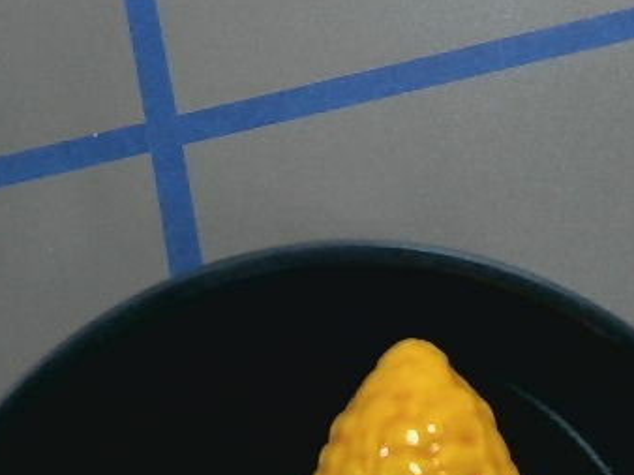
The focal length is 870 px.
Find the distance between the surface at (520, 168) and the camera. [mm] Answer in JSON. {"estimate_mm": 254}
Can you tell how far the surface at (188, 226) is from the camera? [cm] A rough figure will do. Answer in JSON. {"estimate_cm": 26}
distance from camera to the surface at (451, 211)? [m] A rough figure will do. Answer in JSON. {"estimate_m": 0.25}
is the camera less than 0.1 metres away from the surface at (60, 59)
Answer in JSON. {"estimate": false}
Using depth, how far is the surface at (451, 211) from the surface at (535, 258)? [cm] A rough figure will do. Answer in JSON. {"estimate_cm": 3}
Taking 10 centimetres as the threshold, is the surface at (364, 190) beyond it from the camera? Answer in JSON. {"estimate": true}
